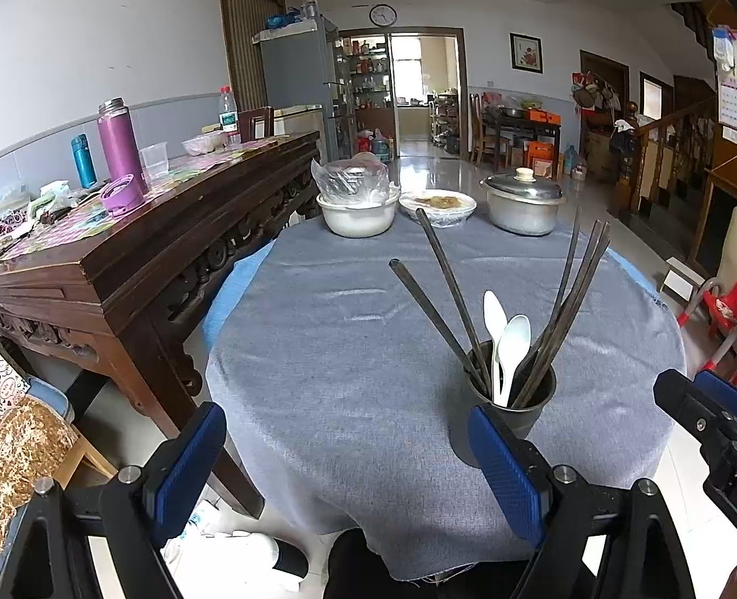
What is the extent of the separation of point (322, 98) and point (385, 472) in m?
3.12

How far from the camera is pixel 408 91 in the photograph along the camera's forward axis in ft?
13.78

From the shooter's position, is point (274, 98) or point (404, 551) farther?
point (274, 98)

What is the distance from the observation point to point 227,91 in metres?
0.90

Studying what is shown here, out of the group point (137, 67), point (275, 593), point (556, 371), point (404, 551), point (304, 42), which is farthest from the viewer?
point (304, 42)

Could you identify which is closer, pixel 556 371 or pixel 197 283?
pixel 556 371

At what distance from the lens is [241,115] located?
139.2 cm

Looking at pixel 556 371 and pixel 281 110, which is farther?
pixel 281 110

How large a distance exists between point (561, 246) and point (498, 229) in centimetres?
15.9

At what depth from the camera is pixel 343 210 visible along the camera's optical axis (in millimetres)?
664

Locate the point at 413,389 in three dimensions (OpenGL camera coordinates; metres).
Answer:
(0.052, -0.101, -0.364)

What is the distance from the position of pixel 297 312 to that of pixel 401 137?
4.93 m

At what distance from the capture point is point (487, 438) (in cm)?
9.4

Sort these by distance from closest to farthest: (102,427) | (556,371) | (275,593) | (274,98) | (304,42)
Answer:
(556,371), (275,593), (102,427), (304,42), (274,98)

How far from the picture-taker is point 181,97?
1546 millimetres

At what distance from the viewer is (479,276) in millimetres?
559

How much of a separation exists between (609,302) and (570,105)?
4.94m

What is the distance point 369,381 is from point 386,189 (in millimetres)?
441

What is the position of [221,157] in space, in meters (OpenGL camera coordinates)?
(-0.352, 0.353, -0.700)

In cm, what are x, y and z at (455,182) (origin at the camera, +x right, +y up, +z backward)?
(93.1, 123.6, -328.6)

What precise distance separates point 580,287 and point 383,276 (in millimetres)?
375

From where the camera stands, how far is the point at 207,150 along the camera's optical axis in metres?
0.89

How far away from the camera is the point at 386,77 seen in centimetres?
397.5
